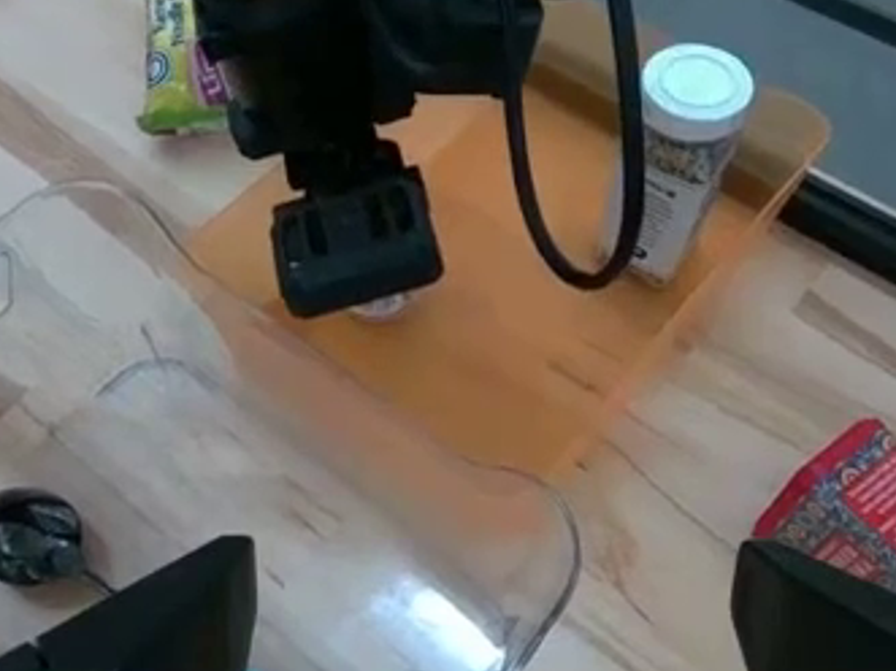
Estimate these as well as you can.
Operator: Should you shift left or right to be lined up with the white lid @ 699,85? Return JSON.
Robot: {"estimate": "right"}
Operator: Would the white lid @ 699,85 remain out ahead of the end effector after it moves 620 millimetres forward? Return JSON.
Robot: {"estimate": false}
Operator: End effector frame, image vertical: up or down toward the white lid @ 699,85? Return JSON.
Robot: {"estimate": "up"}
